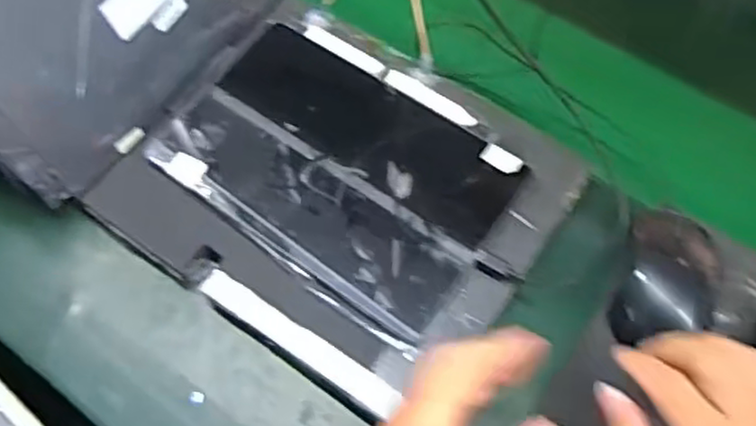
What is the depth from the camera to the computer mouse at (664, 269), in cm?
48.7
